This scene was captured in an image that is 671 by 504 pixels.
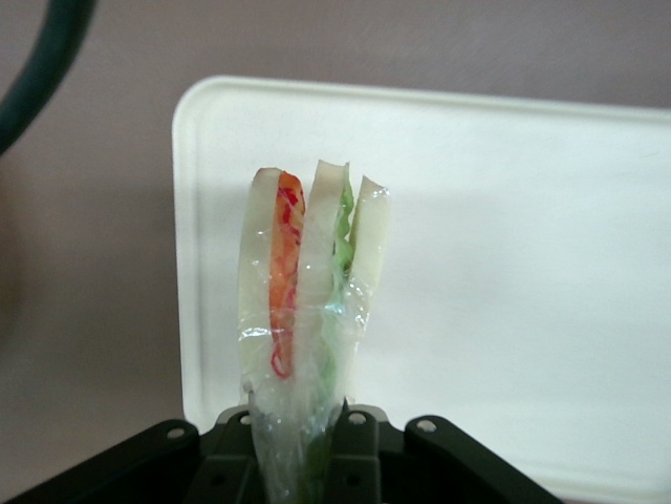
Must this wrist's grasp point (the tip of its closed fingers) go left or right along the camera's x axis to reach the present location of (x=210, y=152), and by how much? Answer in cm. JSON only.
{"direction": "left", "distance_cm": 7.1}

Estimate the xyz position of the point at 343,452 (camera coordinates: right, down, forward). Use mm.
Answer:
(1, 47, 98)

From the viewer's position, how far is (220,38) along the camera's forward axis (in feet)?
0.803

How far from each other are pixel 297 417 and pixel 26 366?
1.075 feet

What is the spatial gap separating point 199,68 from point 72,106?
9.1 centimetres

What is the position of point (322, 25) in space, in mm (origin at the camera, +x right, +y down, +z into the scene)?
(-9, -136, 238)

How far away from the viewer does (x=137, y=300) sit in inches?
11.84

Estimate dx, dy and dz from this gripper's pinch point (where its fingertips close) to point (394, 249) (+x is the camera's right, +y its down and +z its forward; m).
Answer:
(0.050, -0.058, 0.107)

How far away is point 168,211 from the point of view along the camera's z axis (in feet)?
0.916

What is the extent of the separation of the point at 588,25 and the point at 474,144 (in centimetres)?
8.5

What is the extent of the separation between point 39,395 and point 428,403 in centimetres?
31.6

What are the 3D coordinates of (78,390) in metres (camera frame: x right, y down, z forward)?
(-0.212, 0.108, 0.329)

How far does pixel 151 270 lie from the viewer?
29.3cm

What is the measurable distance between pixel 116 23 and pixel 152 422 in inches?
11.47

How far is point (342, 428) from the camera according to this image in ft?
0.367

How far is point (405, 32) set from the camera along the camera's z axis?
9.23 inches

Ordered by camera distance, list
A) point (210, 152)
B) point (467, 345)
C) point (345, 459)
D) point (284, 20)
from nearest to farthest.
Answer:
point (345, 459)
point (284, 20)
point (210, 152)
point (467, 345)

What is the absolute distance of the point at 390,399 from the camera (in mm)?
302

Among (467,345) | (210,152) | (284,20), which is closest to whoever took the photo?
(284,20)

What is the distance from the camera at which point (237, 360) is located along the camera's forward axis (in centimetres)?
30.3

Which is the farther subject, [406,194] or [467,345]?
[467,345]

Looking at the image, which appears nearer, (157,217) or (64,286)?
(157,217)

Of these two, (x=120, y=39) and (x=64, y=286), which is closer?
(x=120, y=39)

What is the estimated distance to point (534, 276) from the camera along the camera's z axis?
0.877 ft

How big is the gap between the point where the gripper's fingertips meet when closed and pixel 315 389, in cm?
5.3

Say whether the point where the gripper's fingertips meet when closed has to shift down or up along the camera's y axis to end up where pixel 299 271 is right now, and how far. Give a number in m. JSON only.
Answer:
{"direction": "up", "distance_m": 0.048}

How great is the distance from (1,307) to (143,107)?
19.8 centimetres
